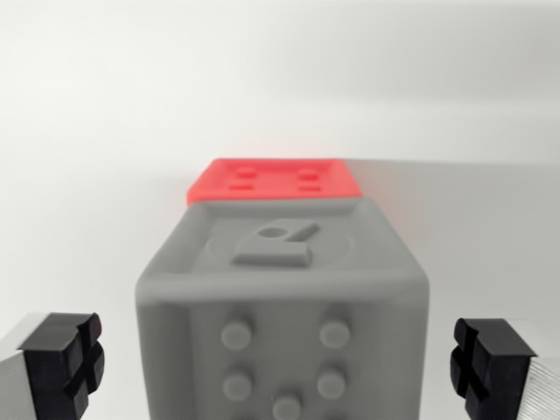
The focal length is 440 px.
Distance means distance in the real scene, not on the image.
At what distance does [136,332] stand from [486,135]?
0.176m

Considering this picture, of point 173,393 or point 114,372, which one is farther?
point 114,372

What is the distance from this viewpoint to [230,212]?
0.127 metres

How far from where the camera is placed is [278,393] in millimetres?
93

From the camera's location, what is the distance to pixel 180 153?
7.22 inches

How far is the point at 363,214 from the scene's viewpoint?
0.123 metres

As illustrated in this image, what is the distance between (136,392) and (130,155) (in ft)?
0.379

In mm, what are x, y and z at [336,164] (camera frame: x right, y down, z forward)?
(21, -19, 180)

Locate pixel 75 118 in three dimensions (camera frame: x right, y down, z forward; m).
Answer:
(-0.084, -0.037, 0.179)

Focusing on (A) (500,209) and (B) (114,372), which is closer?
(A) (500,209)

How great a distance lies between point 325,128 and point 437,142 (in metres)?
0.047

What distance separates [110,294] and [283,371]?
0.135m

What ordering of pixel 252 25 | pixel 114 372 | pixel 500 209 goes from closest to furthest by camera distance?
1. pixel 252 25
2. pixel 500 209
3. pixel 114 372

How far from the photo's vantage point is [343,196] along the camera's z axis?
0.136 m

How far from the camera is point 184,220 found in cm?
11.9

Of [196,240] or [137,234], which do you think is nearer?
[196,240]

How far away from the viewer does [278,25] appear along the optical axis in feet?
0.558

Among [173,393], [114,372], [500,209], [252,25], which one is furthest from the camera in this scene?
[114,372]

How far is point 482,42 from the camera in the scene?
173 mm

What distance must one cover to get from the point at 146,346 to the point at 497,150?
0.159m

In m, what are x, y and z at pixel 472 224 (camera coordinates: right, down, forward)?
(0.081, 0.006, 0.193)

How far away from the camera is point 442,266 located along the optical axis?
19.9 cm
